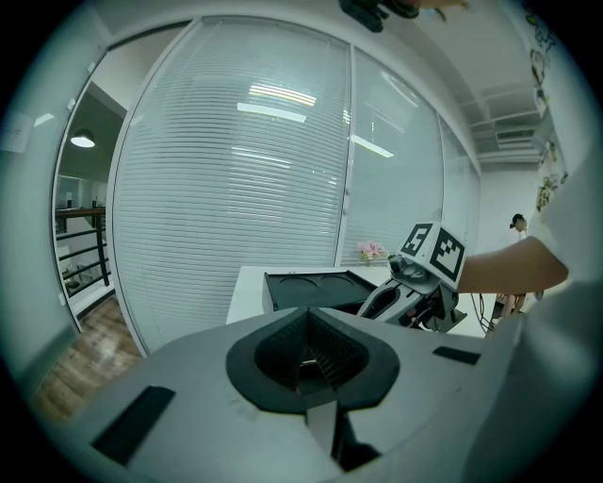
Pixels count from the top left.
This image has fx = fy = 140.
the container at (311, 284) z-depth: 31.6cm
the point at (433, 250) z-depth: 13.6cm
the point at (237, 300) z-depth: 31.5cm
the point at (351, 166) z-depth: 62.6cm
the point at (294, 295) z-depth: 26.2cm
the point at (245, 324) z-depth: 7.4cm
